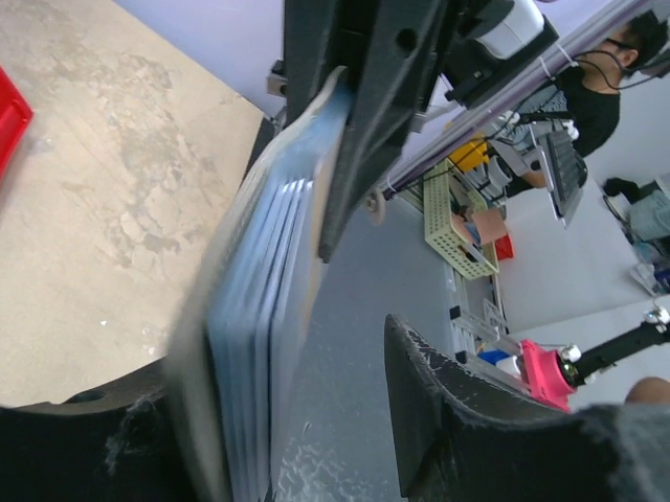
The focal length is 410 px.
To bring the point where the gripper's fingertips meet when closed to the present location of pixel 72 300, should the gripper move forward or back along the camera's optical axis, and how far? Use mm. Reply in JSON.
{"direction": "forward", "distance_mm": 278}

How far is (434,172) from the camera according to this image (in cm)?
114.5

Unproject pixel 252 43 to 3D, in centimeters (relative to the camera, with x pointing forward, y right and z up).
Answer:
(75.3, -16.3, 39.4)

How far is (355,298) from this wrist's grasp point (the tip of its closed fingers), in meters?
0.588

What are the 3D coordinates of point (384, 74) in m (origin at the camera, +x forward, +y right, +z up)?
(0.137, 0.015, 0.061)

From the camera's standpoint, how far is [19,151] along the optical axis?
18.09 inches

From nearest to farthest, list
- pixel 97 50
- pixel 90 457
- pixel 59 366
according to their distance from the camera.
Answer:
1. pixel 90 457
2. pixel 59 366
3. pixel 97 50

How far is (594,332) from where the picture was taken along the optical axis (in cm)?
253.2

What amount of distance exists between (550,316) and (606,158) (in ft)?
3.999

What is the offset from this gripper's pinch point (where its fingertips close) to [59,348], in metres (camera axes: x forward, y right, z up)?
(0.251, -0.270, -0.069)

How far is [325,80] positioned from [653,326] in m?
0.986

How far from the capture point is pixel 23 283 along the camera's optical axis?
40.3cm

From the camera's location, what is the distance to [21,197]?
43.9 cm

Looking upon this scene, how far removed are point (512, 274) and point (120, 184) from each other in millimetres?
3196

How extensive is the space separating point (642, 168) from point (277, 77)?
138.73 inches

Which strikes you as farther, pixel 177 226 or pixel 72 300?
pixel 177 226

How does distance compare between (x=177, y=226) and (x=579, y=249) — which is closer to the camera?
(x=177, y=226)

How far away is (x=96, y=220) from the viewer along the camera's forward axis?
1.590 feet

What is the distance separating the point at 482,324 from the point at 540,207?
107.73 inches

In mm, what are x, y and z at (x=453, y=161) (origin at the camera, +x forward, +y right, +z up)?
(1170, 327, 268)

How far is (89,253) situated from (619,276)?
2.971 meters

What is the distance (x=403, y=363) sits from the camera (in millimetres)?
106

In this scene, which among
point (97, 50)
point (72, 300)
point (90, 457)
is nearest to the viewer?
point (90, 457)

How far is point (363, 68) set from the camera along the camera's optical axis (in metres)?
0.137

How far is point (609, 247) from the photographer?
8.934ft

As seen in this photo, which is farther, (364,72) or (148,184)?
(148,184)

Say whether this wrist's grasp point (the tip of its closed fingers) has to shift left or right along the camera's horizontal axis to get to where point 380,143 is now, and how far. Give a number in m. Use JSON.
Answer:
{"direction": "right", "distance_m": 0.025}
